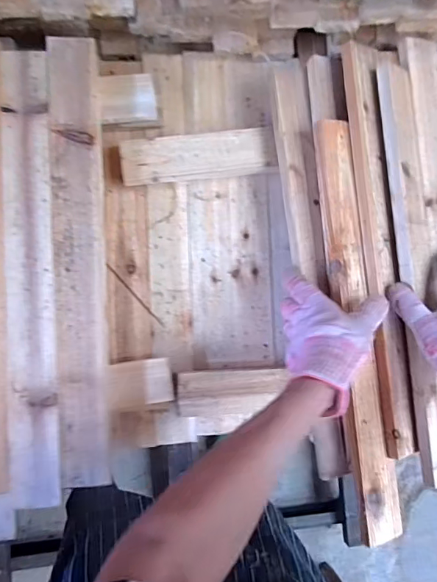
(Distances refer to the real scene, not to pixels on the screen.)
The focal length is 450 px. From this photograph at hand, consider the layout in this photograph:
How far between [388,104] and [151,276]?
352 mm

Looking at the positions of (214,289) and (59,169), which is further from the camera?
(214,289)

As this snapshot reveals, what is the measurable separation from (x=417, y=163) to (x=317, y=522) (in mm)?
1091

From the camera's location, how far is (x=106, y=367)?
0.499 m

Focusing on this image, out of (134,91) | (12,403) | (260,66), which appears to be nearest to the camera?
(12,403)

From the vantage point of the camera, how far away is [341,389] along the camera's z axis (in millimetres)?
417

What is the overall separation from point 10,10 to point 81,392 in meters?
0.417

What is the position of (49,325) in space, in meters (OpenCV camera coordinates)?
(-0.186, 0.038, 0.490)

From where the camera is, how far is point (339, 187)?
0.520 meters

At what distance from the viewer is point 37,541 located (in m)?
1.133

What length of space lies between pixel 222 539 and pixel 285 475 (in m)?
1.032

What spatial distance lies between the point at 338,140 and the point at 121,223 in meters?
0.282

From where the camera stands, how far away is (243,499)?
36.9 centimetres

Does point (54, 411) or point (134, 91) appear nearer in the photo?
point (54, 411)

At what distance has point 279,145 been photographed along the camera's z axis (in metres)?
0.541

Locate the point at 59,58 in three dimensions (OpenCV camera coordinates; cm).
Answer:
(-17.6, -25.8, 49.4)

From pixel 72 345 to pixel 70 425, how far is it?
87 millimetres

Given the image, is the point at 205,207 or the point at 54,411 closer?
the point at 54,411

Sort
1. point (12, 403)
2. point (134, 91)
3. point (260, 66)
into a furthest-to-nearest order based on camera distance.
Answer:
point (260, 66)
point (134, 91)
point (12, 403)

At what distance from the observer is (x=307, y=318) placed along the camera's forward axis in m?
0.481

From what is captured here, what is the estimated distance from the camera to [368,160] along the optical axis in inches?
20.61

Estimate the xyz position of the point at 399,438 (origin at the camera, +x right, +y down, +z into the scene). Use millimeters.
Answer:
(207, 169, 512)

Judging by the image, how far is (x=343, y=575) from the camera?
1.225 metres
